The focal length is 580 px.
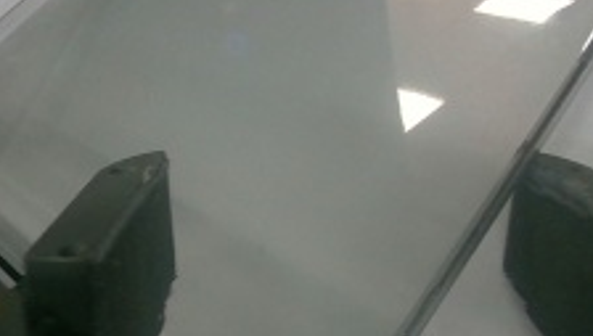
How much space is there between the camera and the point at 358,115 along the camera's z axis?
0.447 ft

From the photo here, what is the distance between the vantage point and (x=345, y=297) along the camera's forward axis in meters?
0.12

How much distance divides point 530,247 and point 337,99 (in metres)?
0.07

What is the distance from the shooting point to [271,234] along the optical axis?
13.6cm

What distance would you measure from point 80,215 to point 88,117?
0.12 metres

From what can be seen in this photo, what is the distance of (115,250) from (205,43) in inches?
4.46

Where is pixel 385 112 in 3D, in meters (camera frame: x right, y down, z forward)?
(0.020, -0.013, 0.133)

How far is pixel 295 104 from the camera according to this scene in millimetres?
148

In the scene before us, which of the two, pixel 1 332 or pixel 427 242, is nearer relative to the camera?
pixel 1 332

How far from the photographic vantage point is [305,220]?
5.21 inches

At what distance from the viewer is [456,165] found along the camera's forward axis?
4.66 inches

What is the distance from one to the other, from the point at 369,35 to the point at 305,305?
0.07m

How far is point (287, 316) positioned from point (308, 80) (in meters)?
0.06

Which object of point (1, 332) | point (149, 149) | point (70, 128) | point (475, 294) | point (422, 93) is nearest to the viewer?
point (1, 332)

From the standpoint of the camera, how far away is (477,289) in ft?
0.35

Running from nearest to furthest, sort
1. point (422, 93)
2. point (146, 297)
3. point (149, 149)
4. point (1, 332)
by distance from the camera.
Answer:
point (1, 332), point (146, 297), point (422, 93), point (149, 149)

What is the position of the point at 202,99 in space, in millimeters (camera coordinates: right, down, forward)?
(-27, -20, 167)

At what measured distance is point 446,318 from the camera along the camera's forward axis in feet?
0.35

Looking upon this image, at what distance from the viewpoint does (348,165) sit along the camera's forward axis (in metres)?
0.13

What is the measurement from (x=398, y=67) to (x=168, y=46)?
0.272ft

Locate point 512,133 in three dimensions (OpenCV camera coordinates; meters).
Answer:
(0.043, -0.007, 0.115)

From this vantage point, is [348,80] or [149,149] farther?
[149,149]

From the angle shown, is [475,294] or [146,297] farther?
[475,294]
